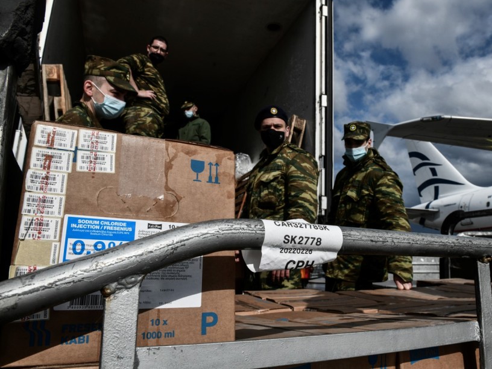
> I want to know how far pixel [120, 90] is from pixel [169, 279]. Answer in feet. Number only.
3.6
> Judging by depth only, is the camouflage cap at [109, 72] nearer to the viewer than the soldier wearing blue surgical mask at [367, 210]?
yes
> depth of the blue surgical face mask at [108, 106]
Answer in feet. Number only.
7.0
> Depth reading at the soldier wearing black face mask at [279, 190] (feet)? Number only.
9.8
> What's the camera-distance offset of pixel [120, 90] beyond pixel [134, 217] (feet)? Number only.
2.6
